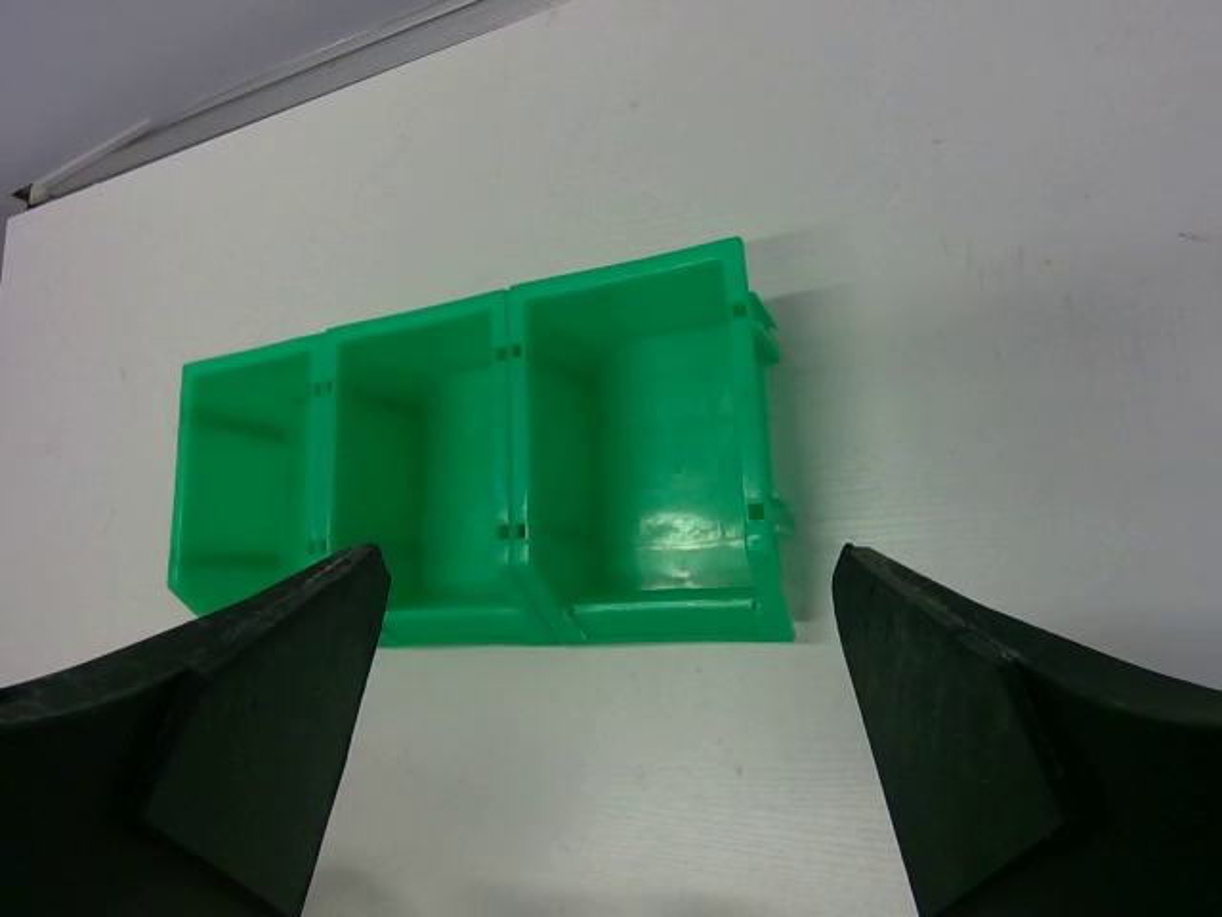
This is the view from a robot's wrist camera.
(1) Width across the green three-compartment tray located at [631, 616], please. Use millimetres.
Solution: 184 millimetres
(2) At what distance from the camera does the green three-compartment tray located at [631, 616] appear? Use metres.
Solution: 0.364 metres
